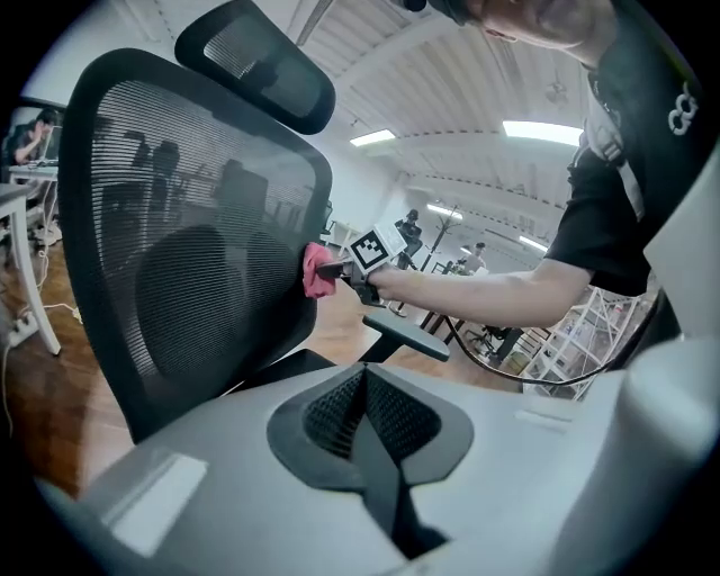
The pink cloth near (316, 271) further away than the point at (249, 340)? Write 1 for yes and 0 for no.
1
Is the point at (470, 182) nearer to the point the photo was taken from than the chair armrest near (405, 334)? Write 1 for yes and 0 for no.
0
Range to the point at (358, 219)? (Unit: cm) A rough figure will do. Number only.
404
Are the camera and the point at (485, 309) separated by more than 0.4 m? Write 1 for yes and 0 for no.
0
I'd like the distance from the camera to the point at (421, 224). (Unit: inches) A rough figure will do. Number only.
180
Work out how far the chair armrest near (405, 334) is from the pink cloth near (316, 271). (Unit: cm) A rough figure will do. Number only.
26
